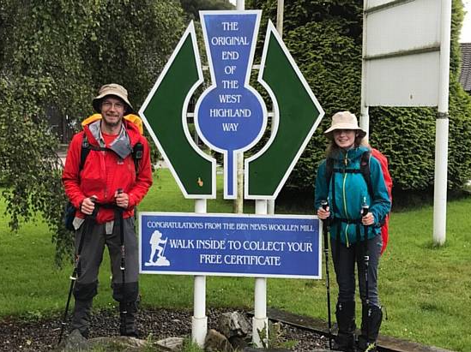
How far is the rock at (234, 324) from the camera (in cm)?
461.3
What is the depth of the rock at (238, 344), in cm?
456.4
